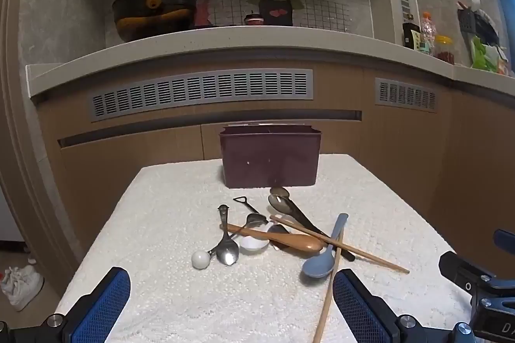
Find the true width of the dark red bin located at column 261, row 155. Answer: 17.7 cm
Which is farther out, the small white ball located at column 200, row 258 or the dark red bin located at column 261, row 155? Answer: The dark red bin
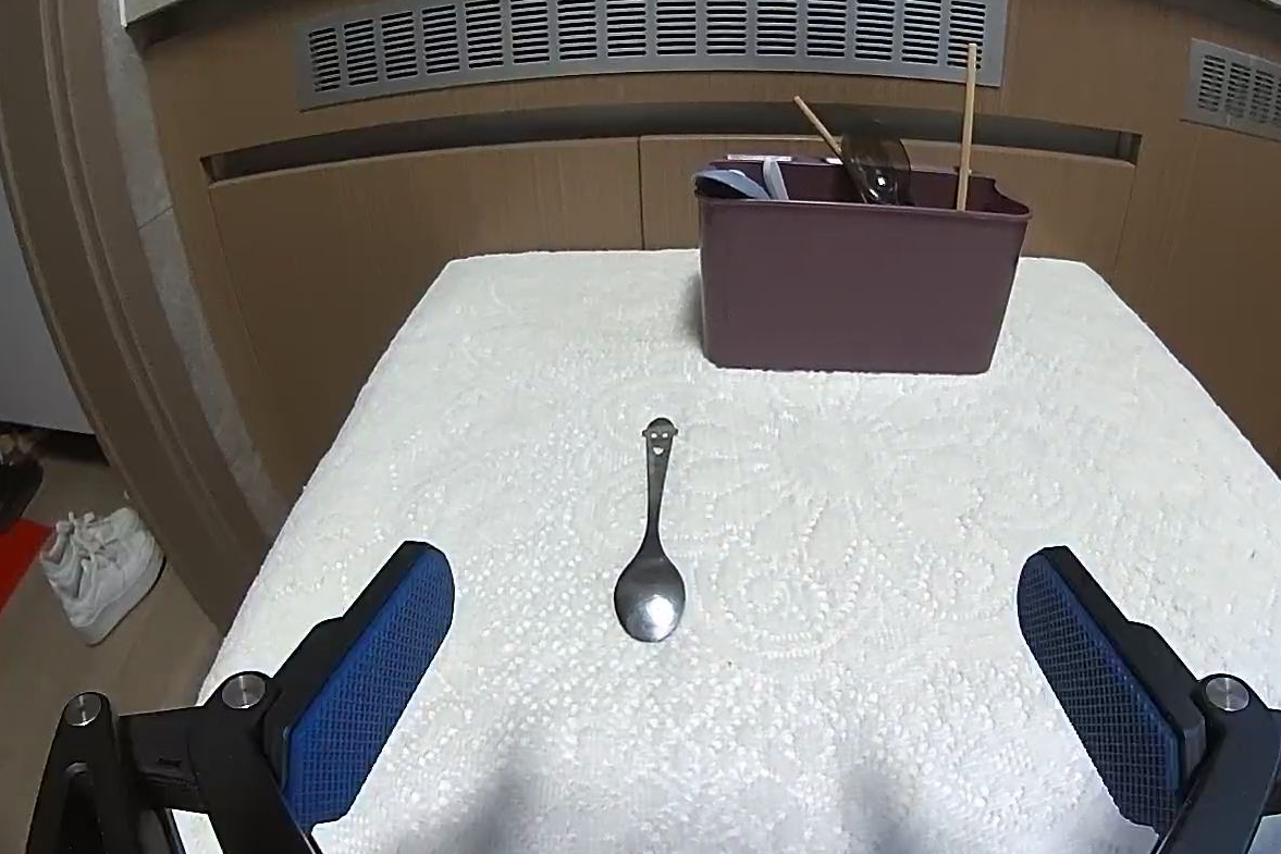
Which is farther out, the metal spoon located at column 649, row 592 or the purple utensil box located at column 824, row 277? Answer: The purple utensil box
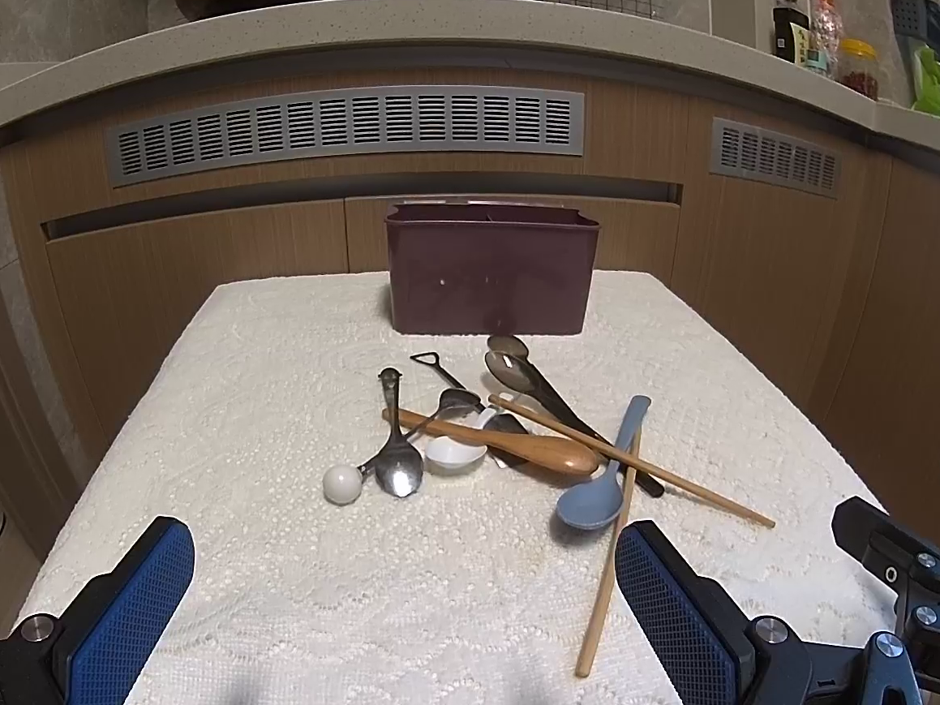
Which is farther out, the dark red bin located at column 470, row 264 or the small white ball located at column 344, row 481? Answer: The dark red bin
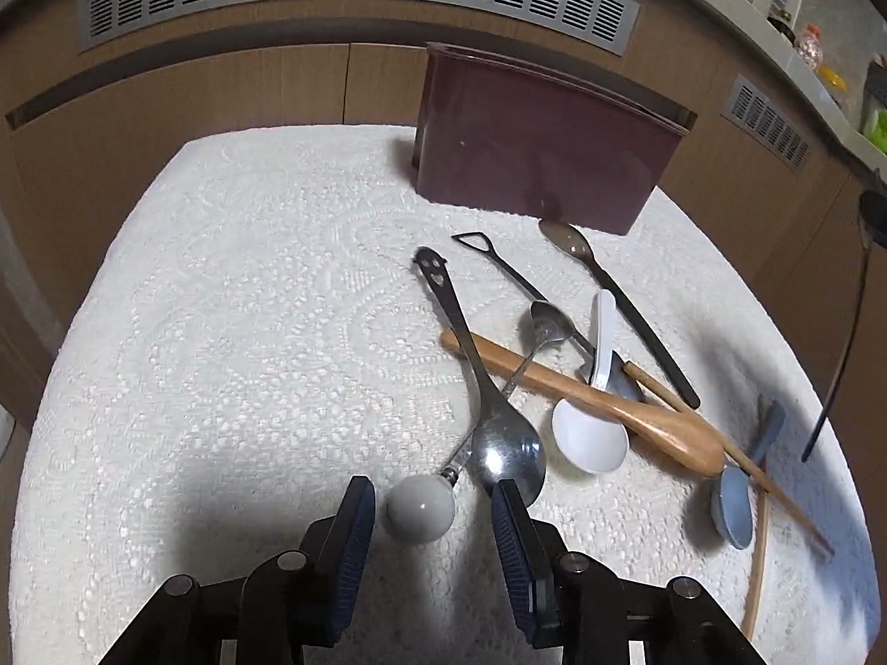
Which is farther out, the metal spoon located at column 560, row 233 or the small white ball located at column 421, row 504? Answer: The metal spoon
